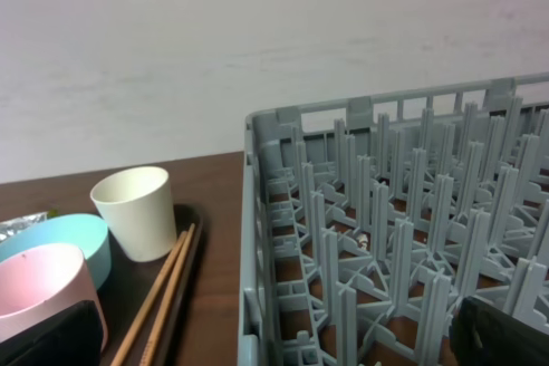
how much further forward from the gripper tips to the light-blue bowl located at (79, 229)
Tell me briefly.
=> 265 millimeters along the approach axis.
Could you work out how far sideways the hand needs to shift to line up with the light-blue bowl? Tell me briefly.
=> Best guess: 207 millimeters left.
